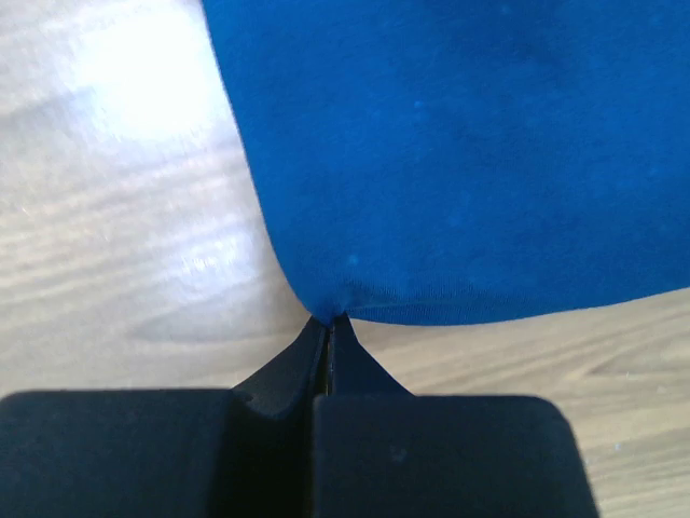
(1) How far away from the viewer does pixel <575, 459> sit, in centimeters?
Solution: 3.0 centimeters
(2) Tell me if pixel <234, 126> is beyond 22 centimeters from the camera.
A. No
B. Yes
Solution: A. No
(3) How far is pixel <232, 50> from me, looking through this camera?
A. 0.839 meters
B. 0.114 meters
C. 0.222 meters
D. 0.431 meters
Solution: B. 0.114 meters
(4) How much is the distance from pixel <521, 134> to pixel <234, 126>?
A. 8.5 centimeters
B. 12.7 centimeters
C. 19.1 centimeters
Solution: A. 8.5 centimeters
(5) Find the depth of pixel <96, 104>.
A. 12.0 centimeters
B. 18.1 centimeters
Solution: A. 12.0 centimeters
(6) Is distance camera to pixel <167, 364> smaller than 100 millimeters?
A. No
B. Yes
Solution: A. No
